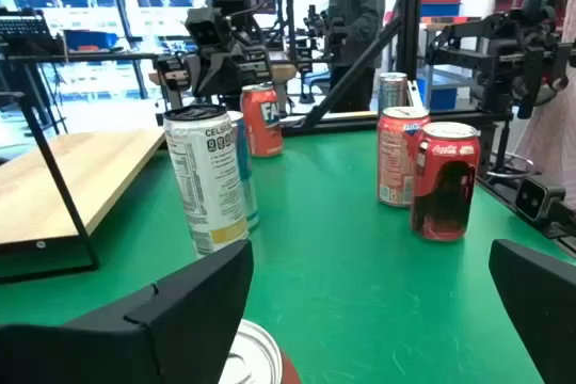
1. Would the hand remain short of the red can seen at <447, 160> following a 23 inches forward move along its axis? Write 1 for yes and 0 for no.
0
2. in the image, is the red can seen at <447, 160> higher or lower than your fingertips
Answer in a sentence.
The red can seen at <447, 160> is higher in the image.
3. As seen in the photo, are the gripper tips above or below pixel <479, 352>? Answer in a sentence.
In the photo, the gripper tips are above pixel <479, 352>.
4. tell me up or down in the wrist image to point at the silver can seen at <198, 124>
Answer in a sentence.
As shown by the wrist cam, the gripper reaches the silver can seen at <198, 124> in aim by moving up.
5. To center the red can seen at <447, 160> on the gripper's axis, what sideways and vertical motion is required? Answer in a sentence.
Aligning the claw with the red can seen at <447, 160> in the gripper's frame takes 3.7 inches to the right and 1.1 inches down.
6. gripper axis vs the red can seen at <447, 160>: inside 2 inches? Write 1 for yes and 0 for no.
0
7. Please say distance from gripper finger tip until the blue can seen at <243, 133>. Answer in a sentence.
Measured from the fingertips, the blue can seen at <243, 133> is 12.2 inches away.
